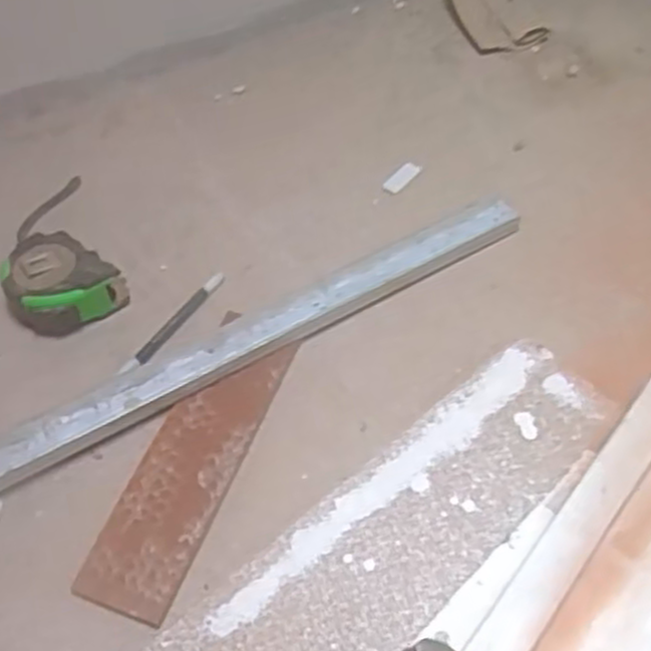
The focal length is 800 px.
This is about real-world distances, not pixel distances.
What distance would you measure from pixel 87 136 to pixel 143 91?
0.276ft

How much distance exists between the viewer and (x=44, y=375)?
0.643 meters

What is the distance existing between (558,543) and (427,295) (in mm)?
239

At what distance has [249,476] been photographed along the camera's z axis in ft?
1.914

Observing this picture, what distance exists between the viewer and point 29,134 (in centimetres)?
81.5

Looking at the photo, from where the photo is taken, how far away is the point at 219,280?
69.2 cm

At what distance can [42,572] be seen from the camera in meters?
0.538

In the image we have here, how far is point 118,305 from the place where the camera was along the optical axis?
67.7 cm

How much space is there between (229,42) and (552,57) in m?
0.347

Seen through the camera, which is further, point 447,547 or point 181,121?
point 181,121

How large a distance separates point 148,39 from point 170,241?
26.6 cm

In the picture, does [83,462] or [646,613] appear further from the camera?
[83,462]

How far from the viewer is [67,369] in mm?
646

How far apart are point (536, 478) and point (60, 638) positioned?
333 millimetres

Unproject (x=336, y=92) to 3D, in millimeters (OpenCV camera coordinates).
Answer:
(11, -243, 838)

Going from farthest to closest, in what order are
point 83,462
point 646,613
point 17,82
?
point 17,82 → point 83,462 → point 646,613

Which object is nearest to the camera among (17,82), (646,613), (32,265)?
(646,613)

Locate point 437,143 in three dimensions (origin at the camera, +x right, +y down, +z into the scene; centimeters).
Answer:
(10.9, -17.6, 78.1)

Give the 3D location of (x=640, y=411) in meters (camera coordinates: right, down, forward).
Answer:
(0.220, 0.060, 0.564)

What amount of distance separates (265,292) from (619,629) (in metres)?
0.371

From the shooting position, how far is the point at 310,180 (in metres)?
0.758

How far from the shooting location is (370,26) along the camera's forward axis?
910mm

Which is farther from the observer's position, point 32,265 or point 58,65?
point 58,65
